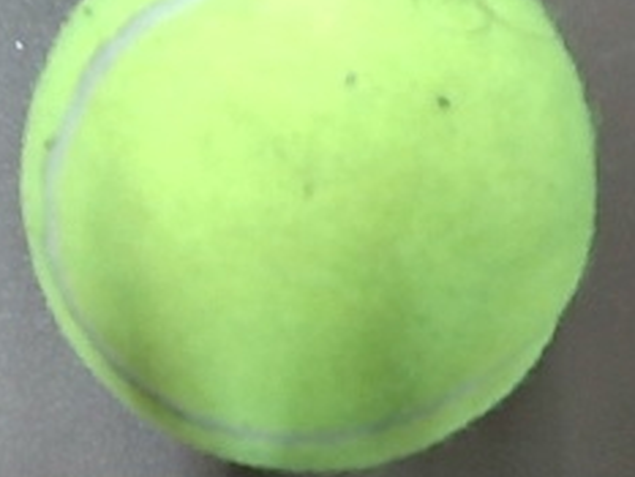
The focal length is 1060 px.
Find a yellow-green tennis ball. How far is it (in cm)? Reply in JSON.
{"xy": [309, 175], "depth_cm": 10.5}
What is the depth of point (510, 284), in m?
0.113
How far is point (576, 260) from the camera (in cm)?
12.0
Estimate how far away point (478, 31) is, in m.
0.106
